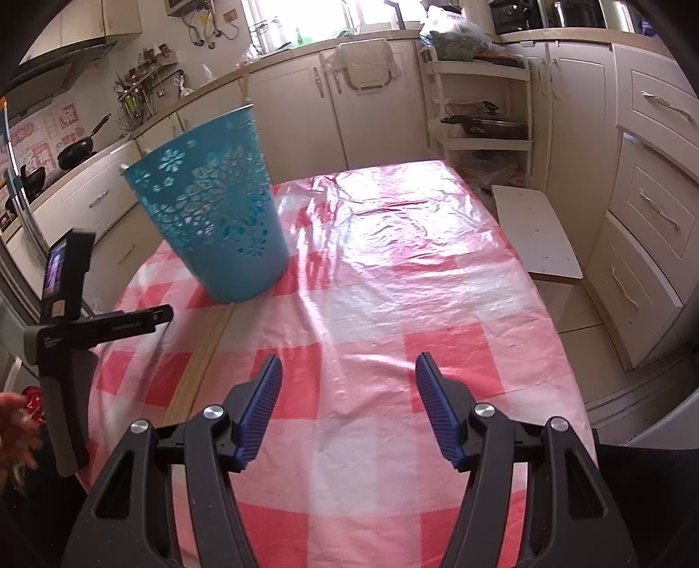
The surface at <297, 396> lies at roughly 158 millimetres from the camera.
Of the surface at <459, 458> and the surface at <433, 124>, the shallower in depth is the surface at <459, 458>.
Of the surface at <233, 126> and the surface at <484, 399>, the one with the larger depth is the surface at <233, 126>.
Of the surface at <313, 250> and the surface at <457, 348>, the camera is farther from the surface at <313, 250>.
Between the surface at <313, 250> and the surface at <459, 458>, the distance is 239 millimetres.
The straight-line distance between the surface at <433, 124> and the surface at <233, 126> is 885 millimetres.
